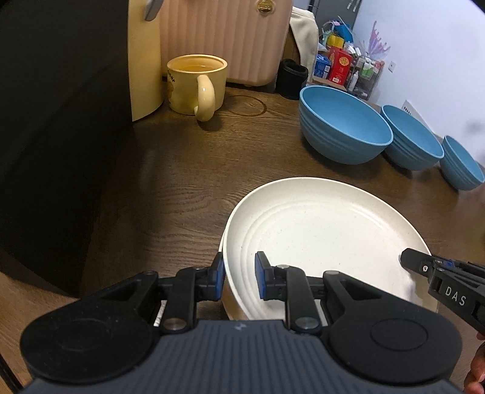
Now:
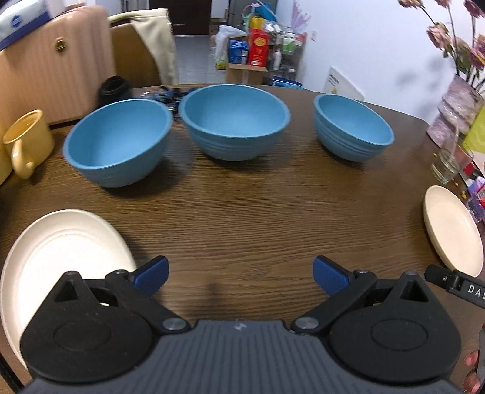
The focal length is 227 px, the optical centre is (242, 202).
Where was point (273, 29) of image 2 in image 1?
[355, 51]
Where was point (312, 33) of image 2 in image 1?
[390, 64]
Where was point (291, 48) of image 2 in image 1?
[369, 73]
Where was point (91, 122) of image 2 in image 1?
[307, 94]
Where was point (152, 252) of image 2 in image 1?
hidden
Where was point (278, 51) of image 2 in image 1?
[356, 74]
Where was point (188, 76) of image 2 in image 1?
hidden
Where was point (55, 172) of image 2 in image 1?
[242, 128]
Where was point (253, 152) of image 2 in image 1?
[427, 166]
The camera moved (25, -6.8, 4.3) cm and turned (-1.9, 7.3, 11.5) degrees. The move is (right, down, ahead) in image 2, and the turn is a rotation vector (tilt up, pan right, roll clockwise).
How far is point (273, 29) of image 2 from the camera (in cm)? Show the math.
In image 1: (355, 51)
Lens distortion: too large to triangulate
Estimated depth ≈ 148.4 cm
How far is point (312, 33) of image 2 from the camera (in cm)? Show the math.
In image 1: (390, 64)
Lens distortion: too large to triangulate
Estimated depth ≈ 137.5 cm
